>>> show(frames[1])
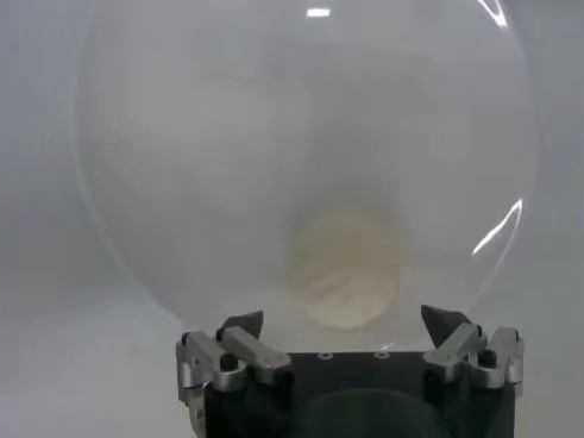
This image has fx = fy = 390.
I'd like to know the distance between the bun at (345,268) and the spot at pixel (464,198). 10.7 centimetres
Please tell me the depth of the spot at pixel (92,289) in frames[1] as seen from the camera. 25.7 centimetres
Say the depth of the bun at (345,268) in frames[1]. 28.1 centimetres
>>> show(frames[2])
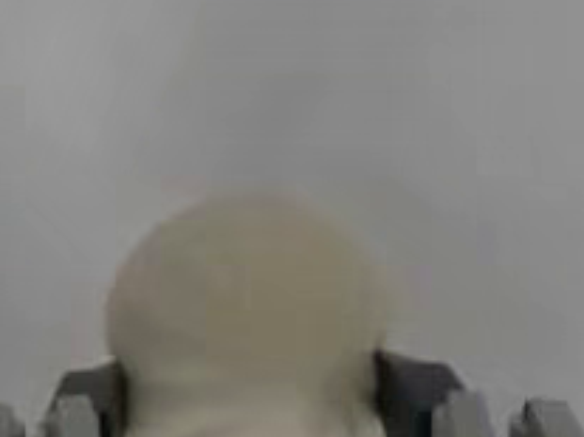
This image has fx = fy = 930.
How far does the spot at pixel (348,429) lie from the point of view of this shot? 22.5 centimetres
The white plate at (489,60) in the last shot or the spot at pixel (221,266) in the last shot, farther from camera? the white plate at (489,60) in the last shot
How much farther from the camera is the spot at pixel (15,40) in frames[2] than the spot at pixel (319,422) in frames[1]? 12.4 centimetres
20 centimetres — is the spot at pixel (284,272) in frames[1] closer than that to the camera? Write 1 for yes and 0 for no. 0
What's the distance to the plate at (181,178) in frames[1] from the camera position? 25.9 centimetres
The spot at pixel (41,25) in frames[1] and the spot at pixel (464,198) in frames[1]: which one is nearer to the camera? the spot at pixel (41,25) in frames[1]
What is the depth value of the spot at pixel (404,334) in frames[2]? 29.1 centimetres
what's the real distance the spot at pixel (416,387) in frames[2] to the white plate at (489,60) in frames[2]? 12.5 centimetres
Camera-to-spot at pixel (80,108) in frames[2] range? 26.1 centimetres
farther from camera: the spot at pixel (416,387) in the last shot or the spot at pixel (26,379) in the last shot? the spot at pixel (26,379) in the last shot
